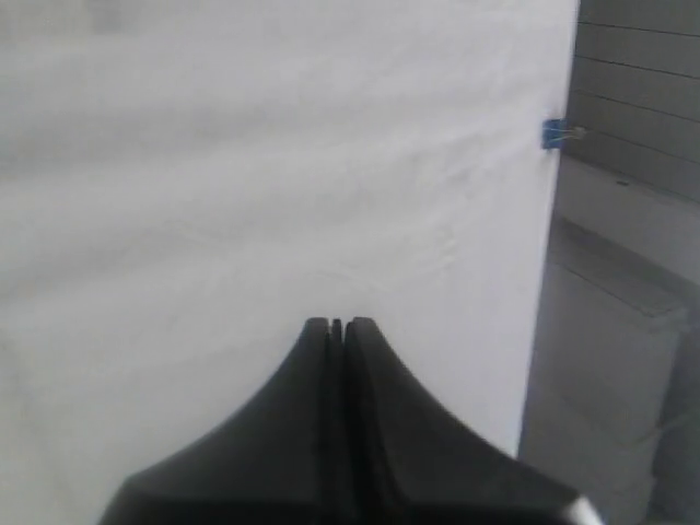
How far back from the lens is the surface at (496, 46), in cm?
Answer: 83.5cm
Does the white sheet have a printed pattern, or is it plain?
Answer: It looks plain, with only some soft creases and shading.
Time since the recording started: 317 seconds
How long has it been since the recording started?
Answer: It has been 317 seconds since the recording started.
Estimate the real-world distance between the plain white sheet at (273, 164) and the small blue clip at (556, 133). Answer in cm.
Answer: 51.9cm
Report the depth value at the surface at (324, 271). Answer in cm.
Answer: 84.9cm
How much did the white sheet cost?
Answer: Can't tell from the photo.
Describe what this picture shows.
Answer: A dark gripper points toward a large white sheet with a small blue clip on its right edge, and there are blurry grey and white shapes behind it on the right.
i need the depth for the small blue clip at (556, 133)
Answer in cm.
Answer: 95.4cm
